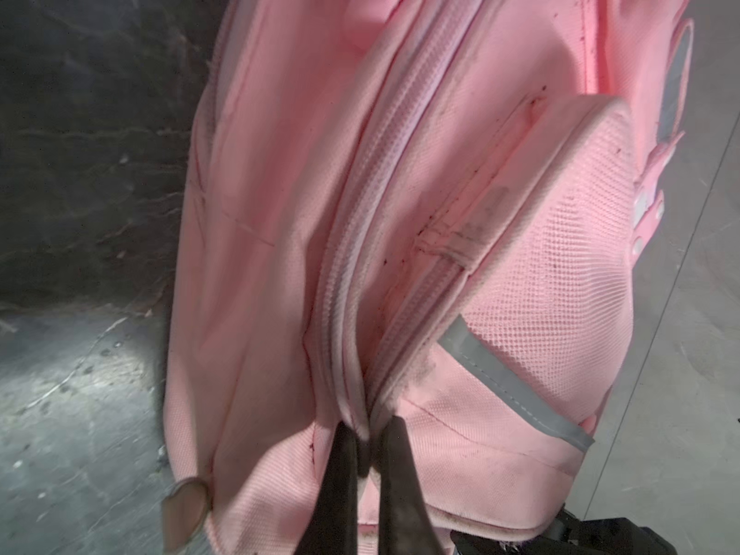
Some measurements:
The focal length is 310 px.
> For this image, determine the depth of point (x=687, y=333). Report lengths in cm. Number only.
55.1
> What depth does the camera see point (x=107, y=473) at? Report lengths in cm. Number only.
11.7
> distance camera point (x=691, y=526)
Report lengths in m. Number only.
0.590
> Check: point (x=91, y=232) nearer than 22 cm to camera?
yes
